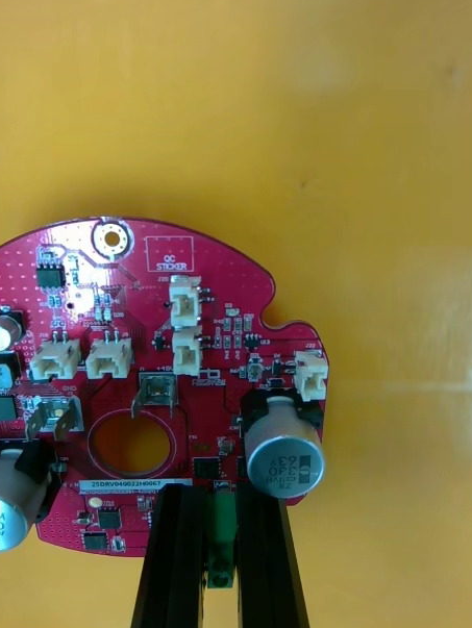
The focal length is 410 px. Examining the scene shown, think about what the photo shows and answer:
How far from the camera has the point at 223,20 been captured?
8.6cm

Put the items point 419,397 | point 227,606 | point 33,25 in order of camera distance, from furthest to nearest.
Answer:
point 227,606
point 419,397
point 33,25

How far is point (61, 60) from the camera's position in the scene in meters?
0.09

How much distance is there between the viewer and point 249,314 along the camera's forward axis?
8.7 centimetres

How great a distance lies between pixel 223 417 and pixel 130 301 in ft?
0.11

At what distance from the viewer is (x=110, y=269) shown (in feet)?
0.27

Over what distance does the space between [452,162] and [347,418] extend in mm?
68

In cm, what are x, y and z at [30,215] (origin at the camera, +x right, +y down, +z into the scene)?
(-5.0, -2.4, 9.8)

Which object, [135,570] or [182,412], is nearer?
[182,412]

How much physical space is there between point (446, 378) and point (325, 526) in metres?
0.06

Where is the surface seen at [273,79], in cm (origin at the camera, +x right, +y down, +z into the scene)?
(0.8, -5.2, 8.9)

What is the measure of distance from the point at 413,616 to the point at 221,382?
0.10m

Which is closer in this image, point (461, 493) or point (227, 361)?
point (227, 361)

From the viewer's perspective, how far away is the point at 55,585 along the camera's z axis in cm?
12.8

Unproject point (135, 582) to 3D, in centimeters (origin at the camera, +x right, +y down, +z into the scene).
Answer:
(-3.1, 8.3, 12.7)

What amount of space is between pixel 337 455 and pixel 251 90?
0.10 m

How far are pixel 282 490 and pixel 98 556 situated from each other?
0.07 m

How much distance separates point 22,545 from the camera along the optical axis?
0.406ft

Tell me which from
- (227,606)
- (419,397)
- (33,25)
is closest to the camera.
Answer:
(33,25)

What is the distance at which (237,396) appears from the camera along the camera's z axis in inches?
3.69

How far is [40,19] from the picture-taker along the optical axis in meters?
0.09

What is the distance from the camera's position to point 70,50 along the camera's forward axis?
88 millimetres

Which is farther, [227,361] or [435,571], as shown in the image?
[435,571]
